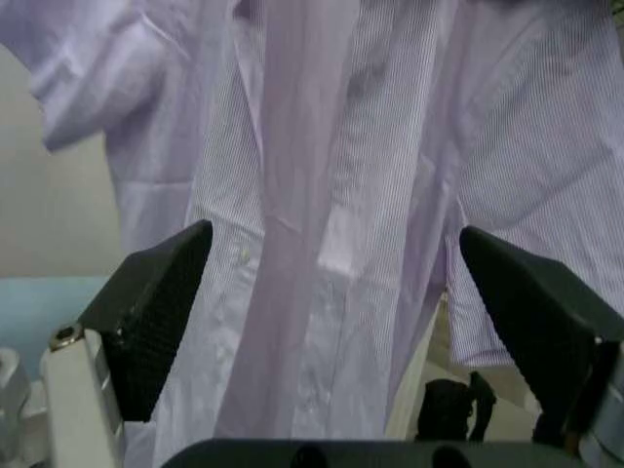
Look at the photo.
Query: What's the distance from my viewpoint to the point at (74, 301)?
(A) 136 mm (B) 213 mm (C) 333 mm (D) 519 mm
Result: D
